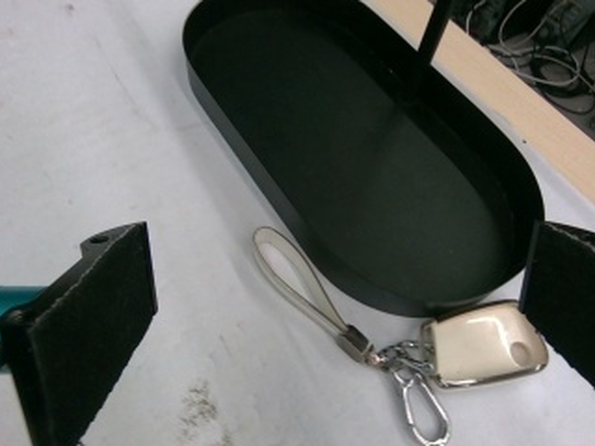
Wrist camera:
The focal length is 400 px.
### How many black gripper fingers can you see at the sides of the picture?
There are two black gripper fingers.

### Estimate depth: the metal clip near column 421, row 411. I need it in centimetres. Format: JSON
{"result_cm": 20.5}

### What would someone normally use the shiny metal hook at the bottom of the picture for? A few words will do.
Clipping keys onto things

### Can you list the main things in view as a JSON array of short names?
["black oval tray", "pale wrist strap", "cream key fob", "silver snap hook", "gripper fingers", "teal object", "cables", "white tabletop"]

